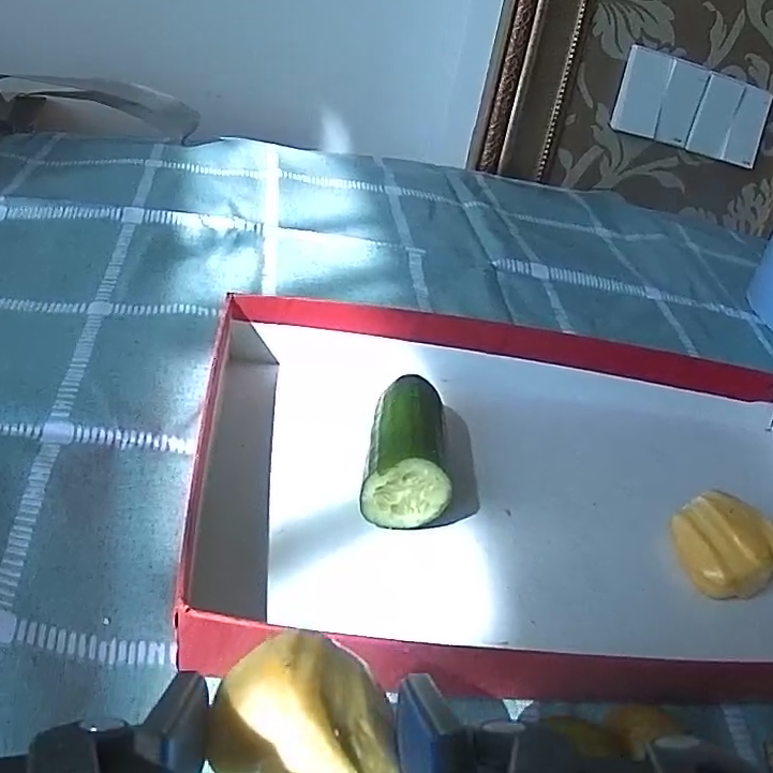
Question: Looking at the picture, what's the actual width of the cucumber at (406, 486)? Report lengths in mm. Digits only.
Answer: 27

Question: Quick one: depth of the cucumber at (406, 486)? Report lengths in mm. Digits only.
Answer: 294

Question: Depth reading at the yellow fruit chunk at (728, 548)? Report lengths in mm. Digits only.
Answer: 300

